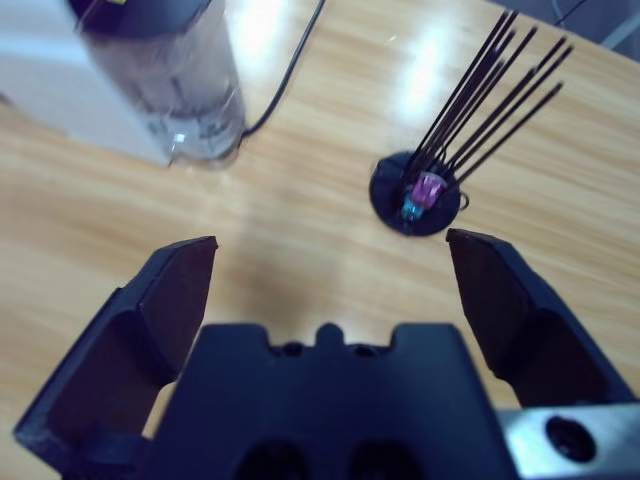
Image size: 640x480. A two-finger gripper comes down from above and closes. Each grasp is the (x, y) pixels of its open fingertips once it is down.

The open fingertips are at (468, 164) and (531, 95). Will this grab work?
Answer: No

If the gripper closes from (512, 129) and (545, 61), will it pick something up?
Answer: Yes

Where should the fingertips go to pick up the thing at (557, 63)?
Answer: [[514, 81], [542, 104]]

